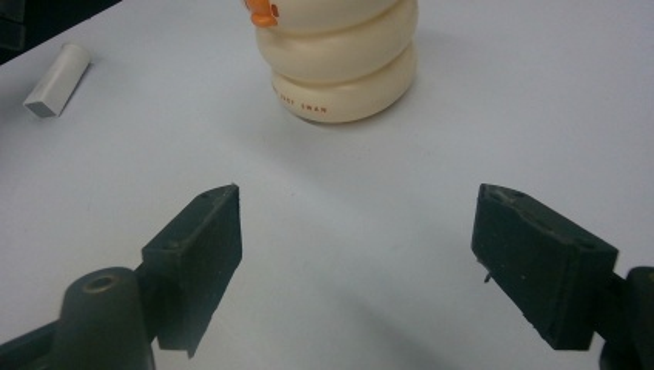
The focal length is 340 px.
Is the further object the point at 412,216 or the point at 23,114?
the point at 23,114

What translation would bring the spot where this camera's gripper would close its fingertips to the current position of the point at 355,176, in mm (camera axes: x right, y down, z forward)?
(8, -13, 83)

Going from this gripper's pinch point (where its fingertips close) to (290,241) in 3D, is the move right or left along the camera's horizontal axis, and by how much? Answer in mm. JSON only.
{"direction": "left", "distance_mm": 28}

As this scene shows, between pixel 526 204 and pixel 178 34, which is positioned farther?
pixel 178 34

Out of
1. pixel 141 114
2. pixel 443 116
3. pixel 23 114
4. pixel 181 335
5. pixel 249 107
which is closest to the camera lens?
pixel 181 335

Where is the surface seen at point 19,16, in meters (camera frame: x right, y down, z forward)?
(-0.238, -0.132, 0.260)

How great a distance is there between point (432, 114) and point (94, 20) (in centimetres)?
45.5

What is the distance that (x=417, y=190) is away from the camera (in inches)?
7.15

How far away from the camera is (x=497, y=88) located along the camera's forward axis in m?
0.22

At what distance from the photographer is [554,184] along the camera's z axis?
0.551 ft

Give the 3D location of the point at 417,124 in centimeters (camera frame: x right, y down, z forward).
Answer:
(5.8, -3.9, 21.1)

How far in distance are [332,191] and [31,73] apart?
391mm

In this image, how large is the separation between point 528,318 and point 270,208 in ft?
0.47

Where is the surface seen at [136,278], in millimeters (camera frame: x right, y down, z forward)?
(-37, 18, 65)

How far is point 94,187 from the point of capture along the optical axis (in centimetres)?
23.4

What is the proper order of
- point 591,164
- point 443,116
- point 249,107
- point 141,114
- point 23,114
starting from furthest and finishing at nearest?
point 23,114, point 141,114, point 249,107, point 443,116, point 591,164

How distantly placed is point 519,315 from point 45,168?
0.33 meters

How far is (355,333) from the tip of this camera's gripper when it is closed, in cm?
6.5

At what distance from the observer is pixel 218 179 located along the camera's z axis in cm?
21.5

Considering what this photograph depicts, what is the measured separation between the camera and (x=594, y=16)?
24.2cm

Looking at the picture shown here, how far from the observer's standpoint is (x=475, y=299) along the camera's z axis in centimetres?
14.3

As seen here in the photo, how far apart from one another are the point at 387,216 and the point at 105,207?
0.18m

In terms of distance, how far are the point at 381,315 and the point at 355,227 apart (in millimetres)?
46

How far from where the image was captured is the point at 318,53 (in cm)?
17.6

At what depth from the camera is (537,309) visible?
74mm

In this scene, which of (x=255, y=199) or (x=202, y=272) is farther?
(x=255, y=199)

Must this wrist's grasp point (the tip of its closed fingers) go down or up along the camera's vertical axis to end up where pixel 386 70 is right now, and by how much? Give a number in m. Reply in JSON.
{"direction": "up", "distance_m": 0.077}
